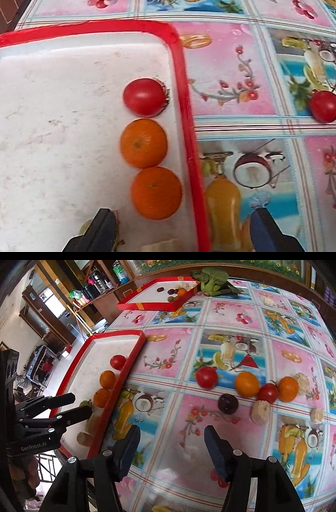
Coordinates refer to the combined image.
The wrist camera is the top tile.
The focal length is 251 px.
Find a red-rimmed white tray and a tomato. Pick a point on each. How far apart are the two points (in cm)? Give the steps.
Red-rimmed white tray: pixel (32, 144), depth ~ 18.1 cm
Tomato: pixel (144, 97), depth ~ 18.6 cm
Offset in the image plane ~ 10.1 cm
Depth offset = 18.6 - 18.1 = 0.5 cm
Total distance = sqrt(offset in the image plane**2 + depth offset**2) = sqrt(10.1**2 + 0.5**2) = 10.1 cm
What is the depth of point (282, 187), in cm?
19.5
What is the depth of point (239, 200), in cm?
18.9
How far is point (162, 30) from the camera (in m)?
0.23
